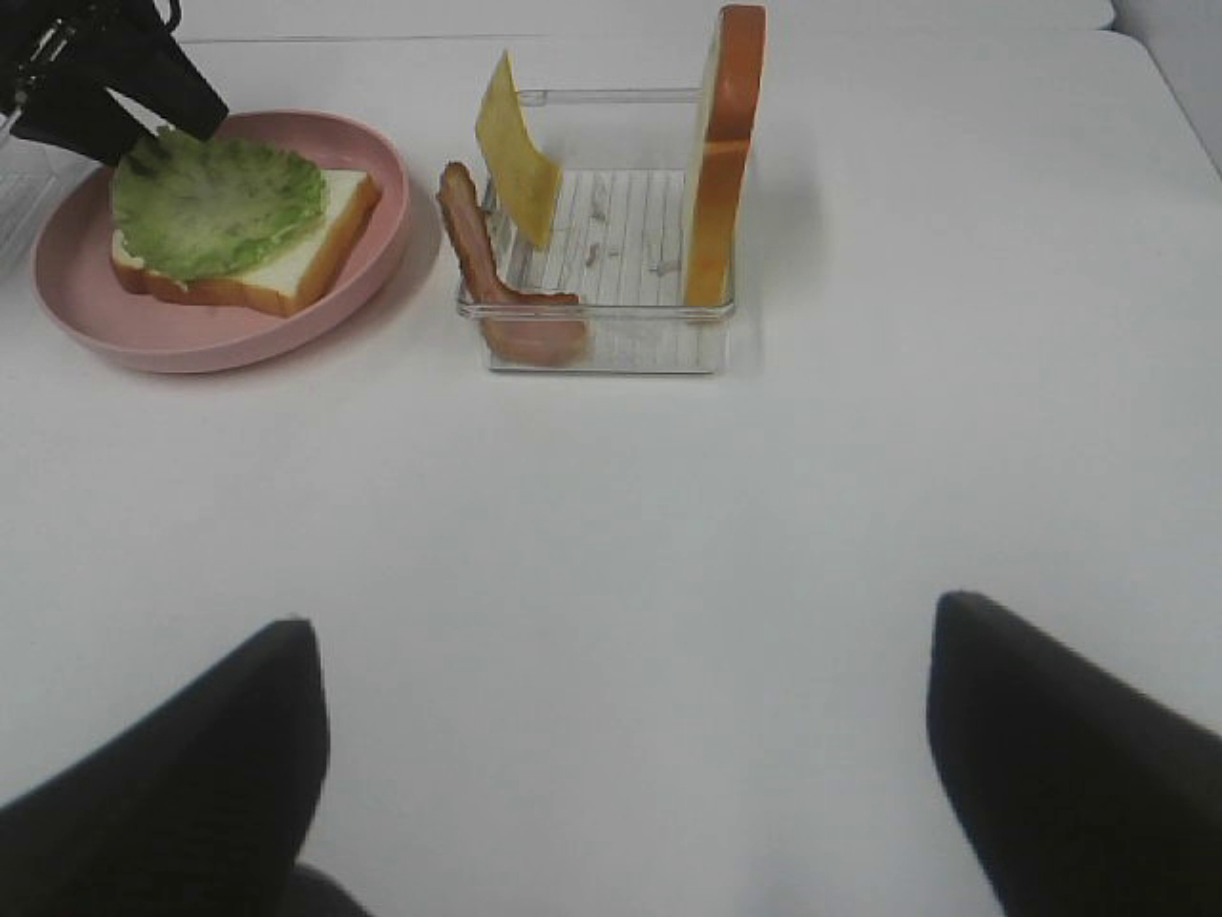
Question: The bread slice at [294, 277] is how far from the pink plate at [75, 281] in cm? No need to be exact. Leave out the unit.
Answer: 13

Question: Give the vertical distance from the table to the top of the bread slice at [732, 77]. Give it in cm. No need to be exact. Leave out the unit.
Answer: 14

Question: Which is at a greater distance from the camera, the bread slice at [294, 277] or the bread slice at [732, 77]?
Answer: bread slice at [294, 277]

